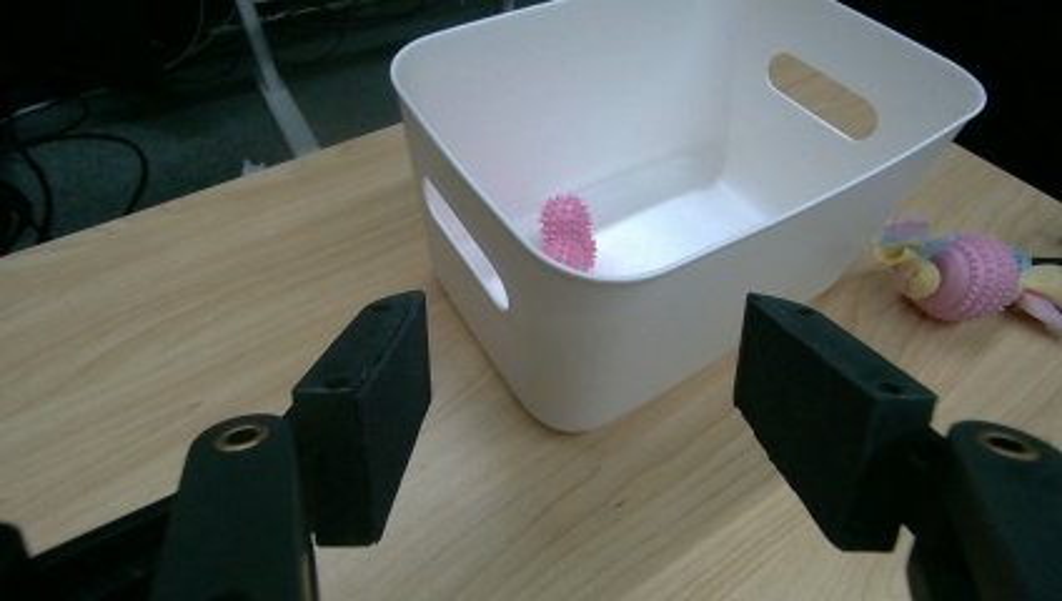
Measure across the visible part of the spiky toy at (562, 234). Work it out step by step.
True size ≈ 3.3 cm
Endpoints: (539, 234), (592, 234)
Size in the image = 592 − 539 = 53 px
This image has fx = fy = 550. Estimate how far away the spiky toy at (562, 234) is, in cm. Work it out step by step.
Depth = focal length × true size ÷ size in the image = 550 × 3.3 ÷ 53 = 34.2 cm
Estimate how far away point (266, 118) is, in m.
1.496
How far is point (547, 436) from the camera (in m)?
0.302
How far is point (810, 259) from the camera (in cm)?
26.6
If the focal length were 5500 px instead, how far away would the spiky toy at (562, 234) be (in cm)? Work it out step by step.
Depth = focal length × true size ÷ size in the image = 5500 × 3.3 ÷ 53 = 342.5 cm
